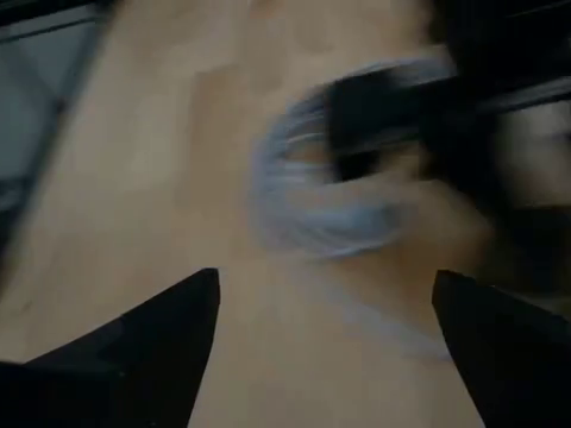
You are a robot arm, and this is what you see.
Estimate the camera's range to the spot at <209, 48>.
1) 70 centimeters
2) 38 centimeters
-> 2)
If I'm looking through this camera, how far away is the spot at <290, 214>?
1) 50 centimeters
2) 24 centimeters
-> 2)
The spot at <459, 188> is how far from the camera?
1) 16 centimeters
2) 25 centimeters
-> 1)
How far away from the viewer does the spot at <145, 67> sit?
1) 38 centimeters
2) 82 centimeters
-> 1)
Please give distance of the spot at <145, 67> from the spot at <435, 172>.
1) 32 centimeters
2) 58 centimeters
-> 1)
